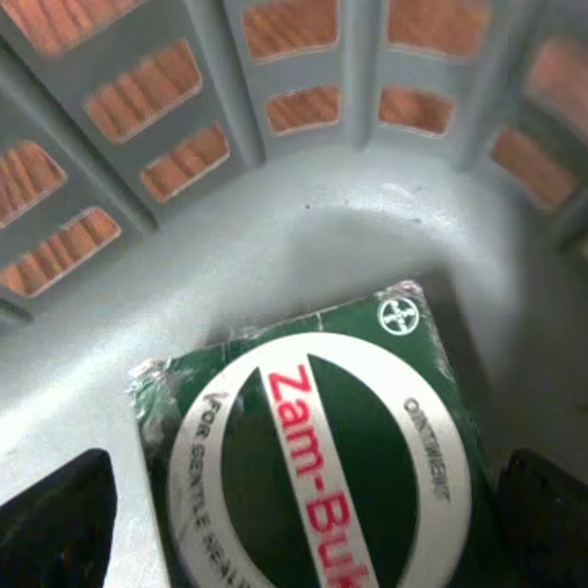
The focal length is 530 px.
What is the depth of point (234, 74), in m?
0.102
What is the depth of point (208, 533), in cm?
9.0
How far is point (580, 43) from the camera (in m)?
0.084
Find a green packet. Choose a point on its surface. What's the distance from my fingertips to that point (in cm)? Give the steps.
Where the fingertips would meet: at (297, 482), depth ≈ 9.5 cm
Green packet: at (311, 446), depth ≈ 9.2 cm
Forward = object depth - fingertip depth = 9.2 - 9.5 = -0.3 cm
Right of the fingertips ≈ 0.2 cm
Down from the fingertips ≈ -0.7 cm
Straight-line distance = sqrt(forward^2 + right^2 + down^2) = sqrt((-0.3)^2 + 0.2^2 + (-0.7)^2) = 0.8 cm
